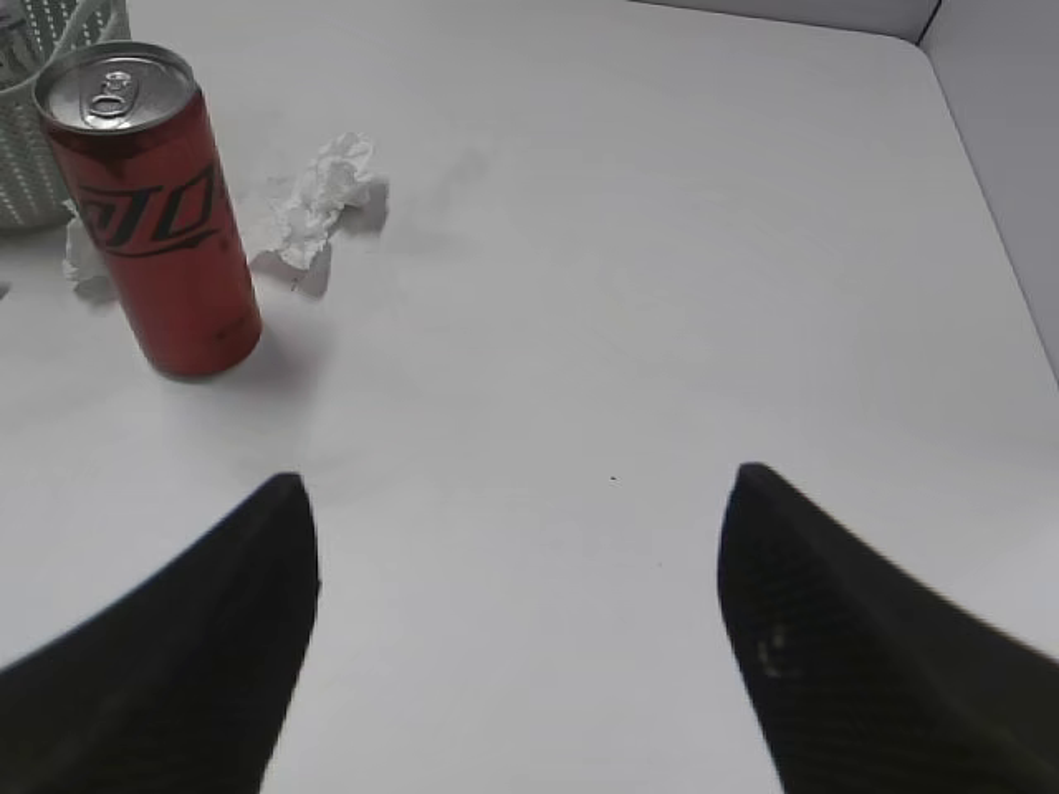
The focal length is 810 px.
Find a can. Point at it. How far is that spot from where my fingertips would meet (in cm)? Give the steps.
Where the fingertips would meet: at (525, 536), depth ≈ 12.1 cm
Can: at (119, 103), depth ≈ 27.9 cm
Forward = object depth - fingertip depth = 27.9 - 12.1 = 15.8 cm
Right of the fingertips ≈ -13.9 cm
Down from the fingertips ≈ -11.5 cm
Straight-line distance = √(forward² + right² + down²) = √(15.8² + (-13.9)² + (-11.5)²) = 24.0 cm
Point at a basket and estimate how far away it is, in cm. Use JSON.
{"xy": [20, 197], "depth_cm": 40.7}
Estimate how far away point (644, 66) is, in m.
0.569
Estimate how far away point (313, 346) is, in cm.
39.3
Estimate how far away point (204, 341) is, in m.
0.357
